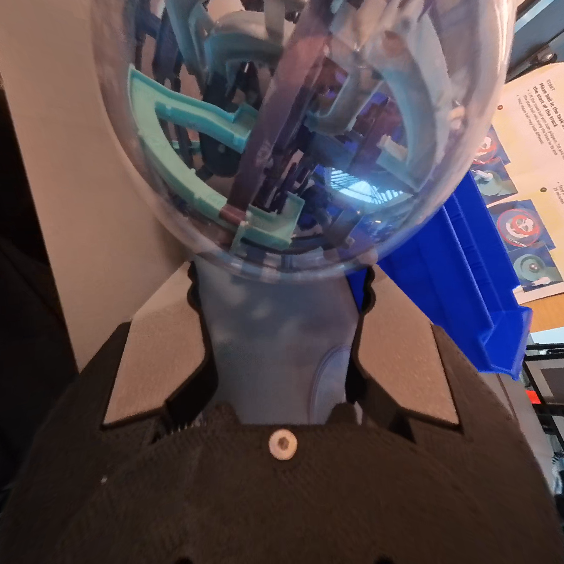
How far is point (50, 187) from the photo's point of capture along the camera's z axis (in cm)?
11.7

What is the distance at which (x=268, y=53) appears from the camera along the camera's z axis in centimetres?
6.5

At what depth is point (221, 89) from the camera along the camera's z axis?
7.4 centimetres

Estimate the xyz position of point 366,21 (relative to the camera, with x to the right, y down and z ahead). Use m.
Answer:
(0.020, -0.062, 0.057)

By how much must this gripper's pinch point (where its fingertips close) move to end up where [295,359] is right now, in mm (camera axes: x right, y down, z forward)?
(10, 72, 24)

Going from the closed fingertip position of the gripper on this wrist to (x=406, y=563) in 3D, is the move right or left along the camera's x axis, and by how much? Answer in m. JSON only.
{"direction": "right", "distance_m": 0.020}

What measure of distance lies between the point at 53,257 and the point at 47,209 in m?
0.02

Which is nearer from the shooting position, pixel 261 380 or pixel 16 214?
pixel 261 380

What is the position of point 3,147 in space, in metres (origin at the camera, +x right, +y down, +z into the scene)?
(-0.283, -0.137, 0.241)

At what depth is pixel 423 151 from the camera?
0.07 meters

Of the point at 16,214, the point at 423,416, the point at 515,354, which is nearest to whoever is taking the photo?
the point at 423,416

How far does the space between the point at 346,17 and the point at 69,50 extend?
0.598ft

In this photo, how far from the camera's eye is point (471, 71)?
0.07 metres

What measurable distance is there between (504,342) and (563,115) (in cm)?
33.9

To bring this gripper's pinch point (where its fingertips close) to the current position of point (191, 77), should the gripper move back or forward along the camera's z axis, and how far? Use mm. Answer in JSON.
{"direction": "back", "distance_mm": 79}

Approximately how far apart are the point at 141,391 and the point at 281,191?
72 mm

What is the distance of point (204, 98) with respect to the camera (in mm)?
77

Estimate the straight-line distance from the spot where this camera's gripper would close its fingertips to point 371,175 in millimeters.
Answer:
85

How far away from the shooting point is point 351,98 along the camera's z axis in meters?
0.06

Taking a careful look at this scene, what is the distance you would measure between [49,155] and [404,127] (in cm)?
16.3

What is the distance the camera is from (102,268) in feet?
0.40

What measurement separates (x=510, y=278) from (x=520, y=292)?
2.07 inches

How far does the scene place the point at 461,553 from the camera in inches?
1.46

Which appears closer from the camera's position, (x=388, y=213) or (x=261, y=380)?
(x=388, y=213)

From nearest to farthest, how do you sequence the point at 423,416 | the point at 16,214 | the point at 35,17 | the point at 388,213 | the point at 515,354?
the point at 423,416 < the point at 388,213 < the point at 35,17 < the point at 515,354 < the point at 16,214

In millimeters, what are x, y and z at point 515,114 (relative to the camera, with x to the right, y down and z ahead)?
(324, -233, 329)

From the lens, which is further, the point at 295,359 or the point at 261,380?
the point at 295,359
